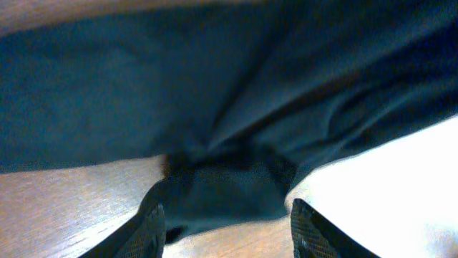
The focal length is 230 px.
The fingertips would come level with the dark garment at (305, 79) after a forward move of 14.8 centimetres.
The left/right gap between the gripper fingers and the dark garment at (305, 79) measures 7.3 centimetres to the right.
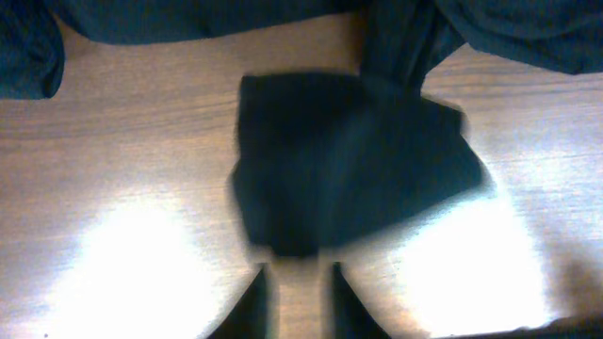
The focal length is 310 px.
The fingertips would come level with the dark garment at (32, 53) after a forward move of 17.4 centimetres.
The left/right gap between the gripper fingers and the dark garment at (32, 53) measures 20.5 centimetres to the left.
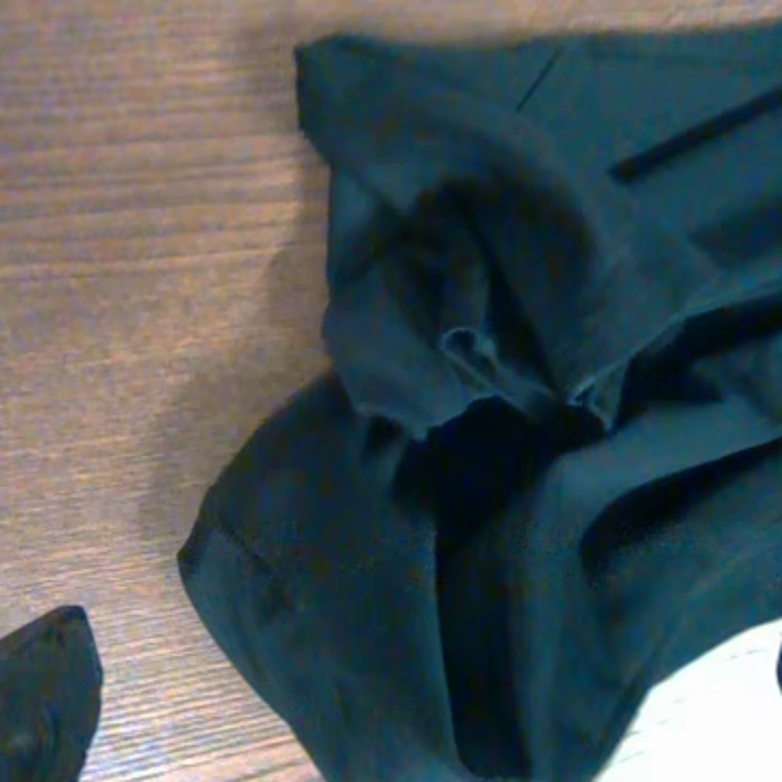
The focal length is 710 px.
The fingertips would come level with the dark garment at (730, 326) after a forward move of 11.8 centimetres.
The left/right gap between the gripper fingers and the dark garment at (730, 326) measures 8.2 centimetres to the right.
